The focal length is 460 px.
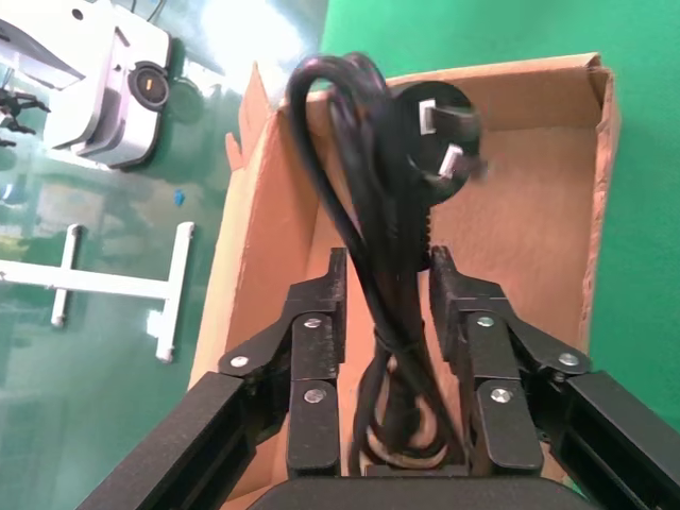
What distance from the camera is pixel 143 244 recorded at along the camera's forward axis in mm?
1688

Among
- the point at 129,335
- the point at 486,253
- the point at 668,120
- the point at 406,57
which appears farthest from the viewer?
the point at 129,335

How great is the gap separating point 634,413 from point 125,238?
1.882 m

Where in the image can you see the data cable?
(377, 213)

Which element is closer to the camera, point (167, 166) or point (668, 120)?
point (668, 120)

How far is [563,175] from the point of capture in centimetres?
21.1

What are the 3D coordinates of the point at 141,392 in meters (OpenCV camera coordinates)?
(-0.663, 0.463, 1.570)

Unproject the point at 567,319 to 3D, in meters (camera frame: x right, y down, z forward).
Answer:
(0.102, 0.029, 0.201)

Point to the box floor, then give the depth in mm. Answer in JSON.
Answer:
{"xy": [538, 213], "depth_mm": 216}

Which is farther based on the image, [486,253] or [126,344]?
[126,344]

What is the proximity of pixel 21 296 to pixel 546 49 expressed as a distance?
8.484ft

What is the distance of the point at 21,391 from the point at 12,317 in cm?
38.0

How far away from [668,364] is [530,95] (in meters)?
0.127

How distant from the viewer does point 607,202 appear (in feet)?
0.650

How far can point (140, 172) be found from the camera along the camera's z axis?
1.761m

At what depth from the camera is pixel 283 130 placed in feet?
0.873

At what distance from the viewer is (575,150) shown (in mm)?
209

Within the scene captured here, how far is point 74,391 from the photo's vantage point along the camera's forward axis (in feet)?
5.979

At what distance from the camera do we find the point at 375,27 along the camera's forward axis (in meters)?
0.302
